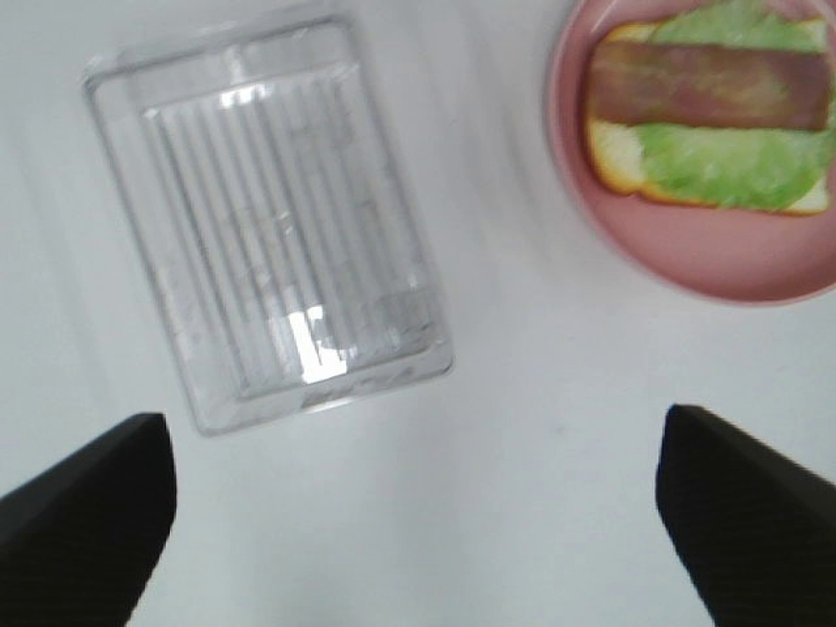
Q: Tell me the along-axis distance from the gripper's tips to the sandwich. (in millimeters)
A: 247 mm
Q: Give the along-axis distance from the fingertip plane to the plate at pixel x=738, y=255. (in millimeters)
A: 245 mm
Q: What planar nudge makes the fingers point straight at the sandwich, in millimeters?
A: Right 158 mm, up 37 mm
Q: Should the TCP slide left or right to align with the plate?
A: Right
